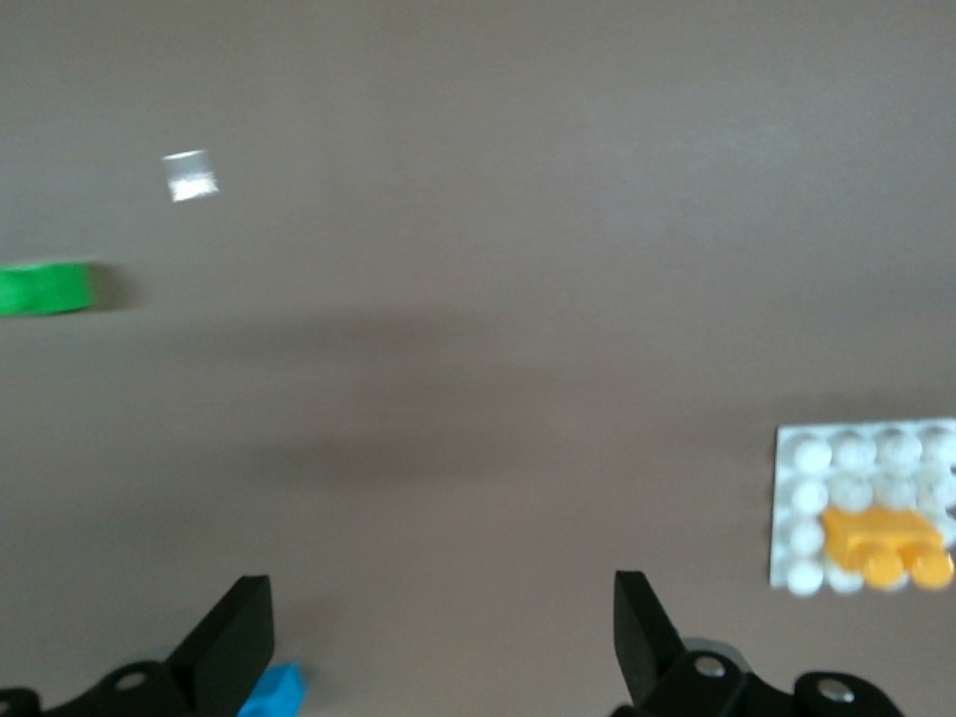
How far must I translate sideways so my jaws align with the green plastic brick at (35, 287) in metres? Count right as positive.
-0.270
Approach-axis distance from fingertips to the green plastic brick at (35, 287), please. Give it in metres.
0.203
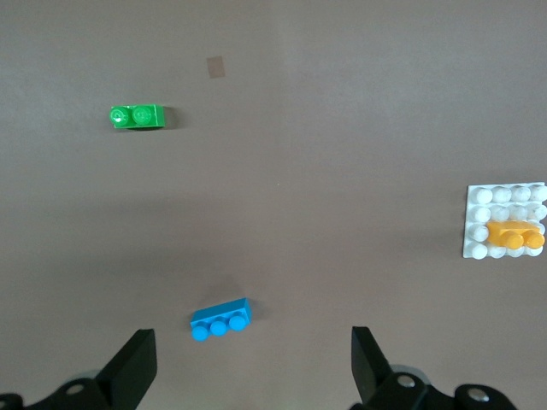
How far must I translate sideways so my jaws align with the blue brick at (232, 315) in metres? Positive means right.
-0.062
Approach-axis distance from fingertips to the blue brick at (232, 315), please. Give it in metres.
0.371
